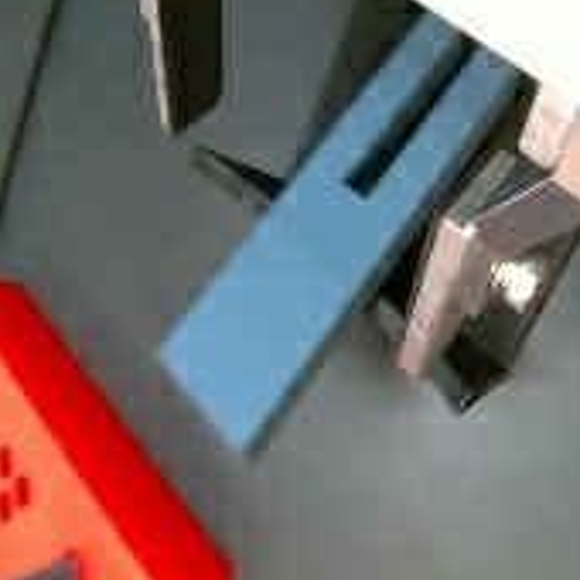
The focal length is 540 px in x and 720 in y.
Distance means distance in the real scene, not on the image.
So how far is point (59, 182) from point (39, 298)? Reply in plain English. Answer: My estimate is 64 mm.
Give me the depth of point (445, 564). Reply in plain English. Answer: I'd say 231 mm.
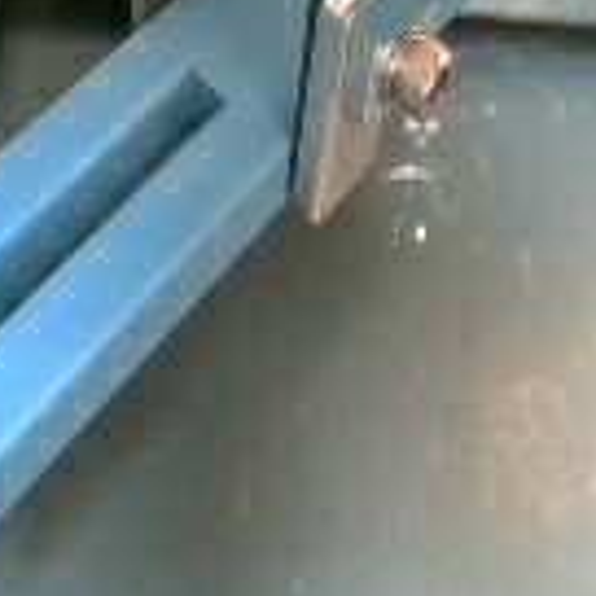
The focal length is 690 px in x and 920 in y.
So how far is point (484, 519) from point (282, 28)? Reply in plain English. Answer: My estimate is 96 mm.
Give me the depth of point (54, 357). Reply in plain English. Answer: I'd say 115 mm.
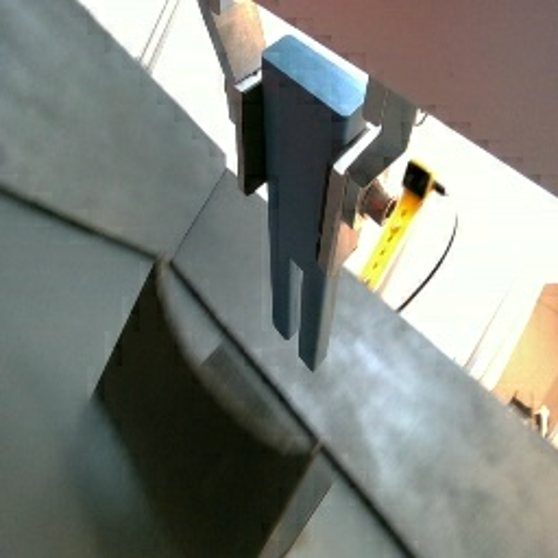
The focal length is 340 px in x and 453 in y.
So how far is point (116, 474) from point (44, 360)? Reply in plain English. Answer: My estimate is 70 mm.
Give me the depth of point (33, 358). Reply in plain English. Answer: I'd say 191 mm.
